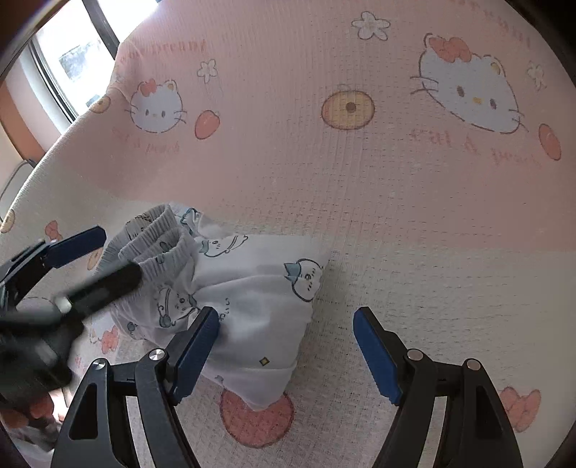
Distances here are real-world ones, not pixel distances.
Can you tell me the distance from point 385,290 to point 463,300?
2.63 inches

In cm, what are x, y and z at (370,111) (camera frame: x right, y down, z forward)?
(9.8, -16.0, 21.6)

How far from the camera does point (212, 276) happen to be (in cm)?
13.7

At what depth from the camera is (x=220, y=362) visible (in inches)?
4.28

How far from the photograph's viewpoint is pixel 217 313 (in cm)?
12.1

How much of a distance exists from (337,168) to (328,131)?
5.6cm

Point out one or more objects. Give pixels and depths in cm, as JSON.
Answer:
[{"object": "pink cartoon-cat bedsheet", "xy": [396, 180], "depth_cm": 19.4}, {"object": "bunched printed shorts", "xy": [248, 302], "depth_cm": 12.0}]

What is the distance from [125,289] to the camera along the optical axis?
9.1 centimetres

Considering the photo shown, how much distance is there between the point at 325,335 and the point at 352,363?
0.096 ft

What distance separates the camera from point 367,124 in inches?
8.58

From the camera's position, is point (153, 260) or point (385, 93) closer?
point (153, 260)

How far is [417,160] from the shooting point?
0.630 feet

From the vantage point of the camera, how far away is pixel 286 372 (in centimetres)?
11.5

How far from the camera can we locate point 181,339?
8.6 centimetres

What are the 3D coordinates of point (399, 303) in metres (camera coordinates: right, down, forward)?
(0.082, 0.042, 0.144)

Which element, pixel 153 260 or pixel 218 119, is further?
pixel 218 119

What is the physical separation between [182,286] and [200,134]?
1.134 ft

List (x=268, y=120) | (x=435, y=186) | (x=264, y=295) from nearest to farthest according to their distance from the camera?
1. (x=264, y=295)
2. (x=435, y=186)
3. (x=268, y=120)
